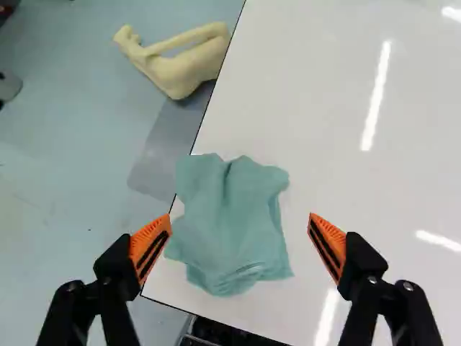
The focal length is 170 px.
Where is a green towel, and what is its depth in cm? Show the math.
Pixel: (227, 238)
Edges: (224, 162), (229, 295)
Size in pixels = sqrt((229 - 224)^2 + (295 - 162)^2) = 133 px
Real size ≈ 19.8 cm
Depth = focal length * real size / size in pixels = 170 * 19.8 / 133 = 25.3 cm
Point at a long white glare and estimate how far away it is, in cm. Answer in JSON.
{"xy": [382, 73], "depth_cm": 34.7}
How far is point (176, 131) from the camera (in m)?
1.136
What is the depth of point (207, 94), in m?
1.177
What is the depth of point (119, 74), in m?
1.218
